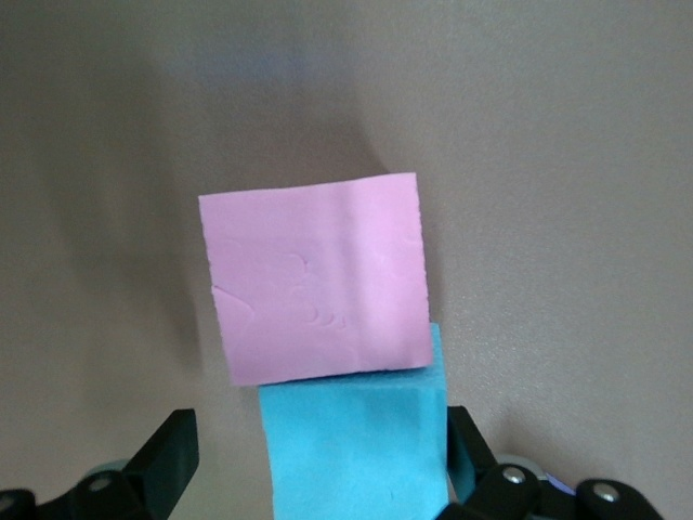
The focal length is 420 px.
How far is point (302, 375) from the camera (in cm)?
12.8
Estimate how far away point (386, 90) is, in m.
0.172
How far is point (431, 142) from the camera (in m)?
0.174
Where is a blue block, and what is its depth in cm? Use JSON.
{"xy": [357, 449], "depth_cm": 13.2}
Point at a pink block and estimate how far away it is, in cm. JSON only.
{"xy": [318, 270], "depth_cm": 12.4}
